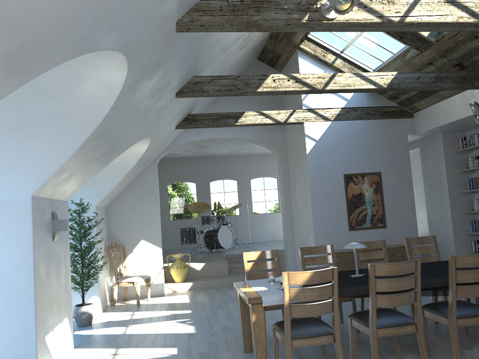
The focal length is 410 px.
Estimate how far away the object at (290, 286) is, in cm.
405.7
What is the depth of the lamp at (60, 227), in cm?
454.4
